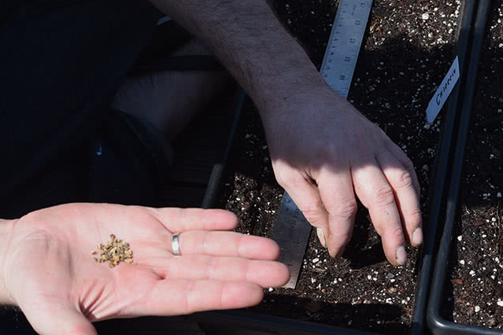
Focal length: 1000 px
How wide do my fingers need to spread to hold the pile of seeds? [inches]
1.2 inches
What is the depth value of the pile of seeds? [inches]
30.6 inches
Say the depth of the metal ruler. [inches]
38.3 inches
